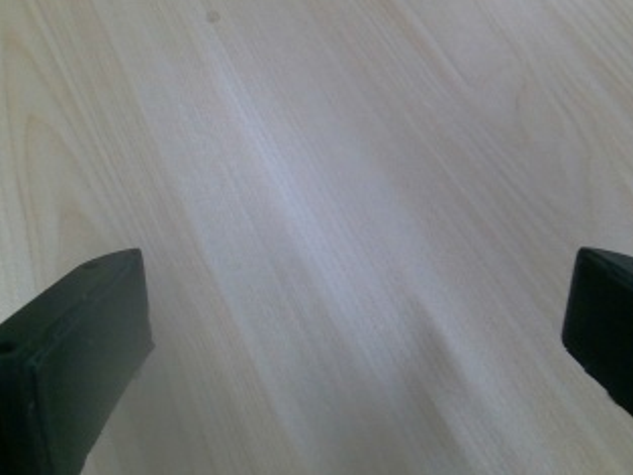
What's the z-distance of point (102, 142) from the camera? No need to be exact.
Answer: It's 16 cm away.
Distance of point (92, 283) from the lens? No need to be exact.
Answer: I'd say 7 cm.
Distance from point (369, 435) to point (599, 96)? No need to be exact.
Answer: About 16 cm apart.
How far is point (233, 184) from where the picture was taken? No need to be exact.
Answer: Point (233, 184) sits about 16 cm away.
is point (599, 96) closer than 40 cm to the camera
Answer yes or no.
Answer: Yes
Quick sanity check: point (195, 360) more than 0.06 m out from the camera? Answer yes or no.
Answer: Yes
